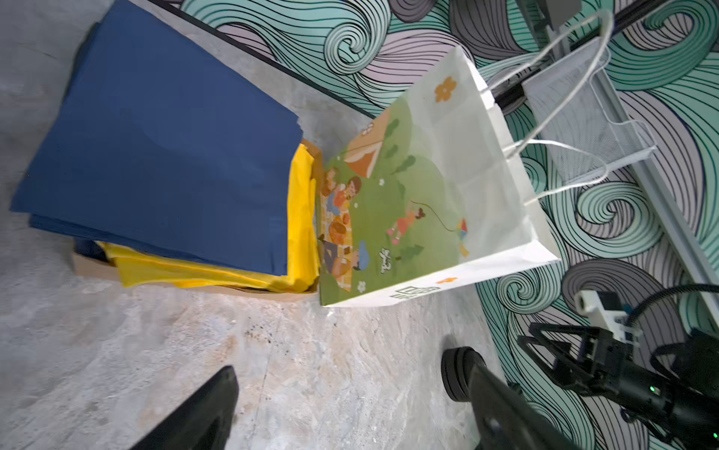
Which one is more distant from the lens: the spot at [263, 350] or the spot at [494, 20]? the spot at [494, 20]
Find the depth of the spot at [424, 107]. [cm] ~28.3 centimeters
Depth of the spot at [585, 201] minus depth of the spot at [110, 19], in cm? ~41.9 centimeters
